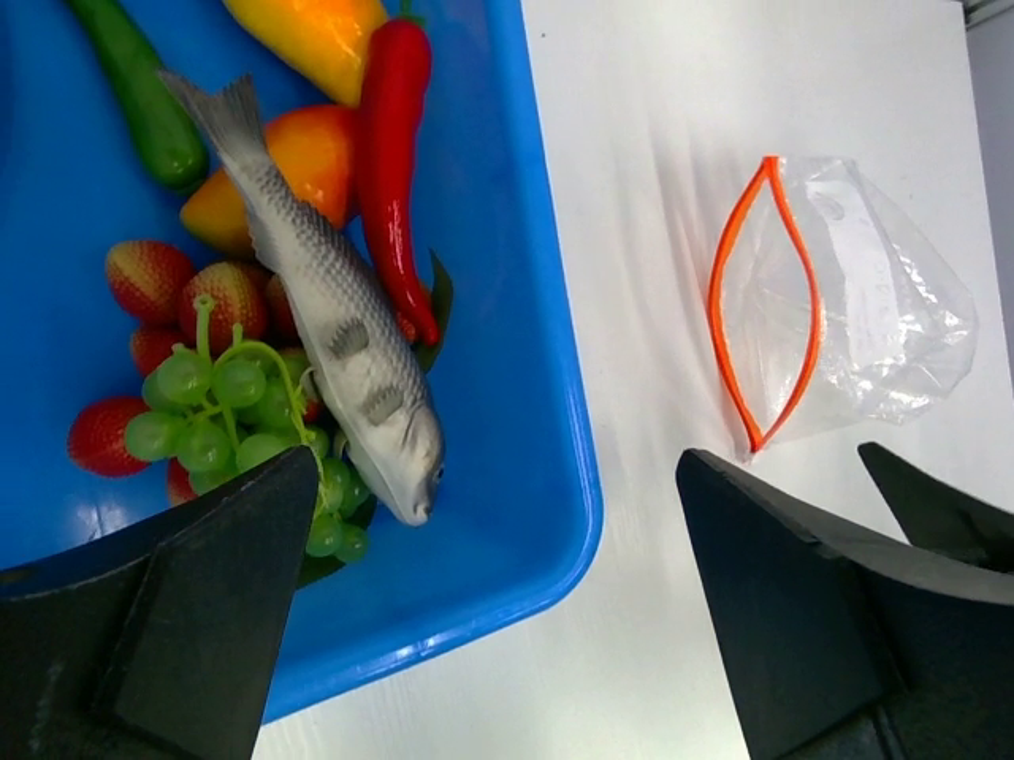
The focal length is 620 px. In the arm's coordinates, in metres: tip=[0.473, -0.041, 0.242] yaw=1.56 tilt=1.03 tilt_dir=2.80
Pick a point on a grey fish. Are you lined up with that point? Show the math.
Grey fish: at (368, 372)
Spot straight below the gripper: (354, 451)
Error right in the image ≈ 0.000 m
Error up in the image ≈ 0.033 m
Image right, in the arm's axes = (cos(yaw), sin(yaw)) = (cos(1.56), sin(1.56)) = (0.011, 1.000)
Image up, in the arm's axes = (-sin(yaw), cos(yaw)) = (-1.000, 0.011)
Move = error right * image right + error up * image up = 0.000 * (0.011, 1.000) + 0.033 * (-1.000, 0.011) = (-0.033, 0.000) m
New position = tip + move = (0.473, -0.041) + (-0.033, 0.000) = (0.440, -0.041) m
Distance to move = sqrt((-0.033)^2 + 0.000^2) = 0.033 m
Lined up (within 0.02 m)? 0.033 >= 0.02, so no
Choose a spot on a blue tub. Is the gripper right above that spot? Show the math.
Blue tub: at (509, 542)
Spot straight below the gripper: (354, 451)
Error right in the image ≈ 0.076 m
Error up in the image ≈ -0.044 m
Image right, in the arm's axes = (cos(yaw), sin(yaw)) = (cos(1.56), sin(1.56)) = (0.011, 1.000)
Image up, in the arm's axes = (-sin(yaw), cos(yaw)) = (-1.000, 0.011)
Move = error right * image right + error up * image up = 0.076 * (0.011, 1.000) + (-0.044) * (-1.000, 0.011) = (0.045, 0.076) m
New position = tip + move = (0.473, -0.041) + (0.045, 0.076) = (0.518, 0.035) m
Distance to move = sqrt(0.045^2 + 0.076^2) = 0.088 m
Lined up (within 0.02 m)? 0.088 >= 0.02, so no
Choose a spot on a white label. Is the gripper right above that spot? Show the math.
White label: at (872, 301)
Spot straight below the gripper: (354, 451)
Error right in the image ≈ 0.358 m
Error up in the image ≈ 0.105 m
Image right, in the arm's axes = (cos(yaw), sin(yaw)) = (cos(1.56), sin(1.56)) = (0.011, 1.000)
Image up, in the arm's axes = (-sin(yaw), cos(yaw)) = (-1.000, 0.011)
Move = error right * image right + error up * image up = 0.358 * (0.011, 1.000) + 0.105 * (-1.000, 0.011) = (-0.101, 0.359) m
New position = tip + move = (0.473, -0.041) + (-0.101, 0.359) = (0.372, 0.318) m
Distance to move = sqrt((-0.101)^2 + 0.359^2) = 0.373 m
Lined up (within 0.02 m)? 0.373 >= 0.02, so no
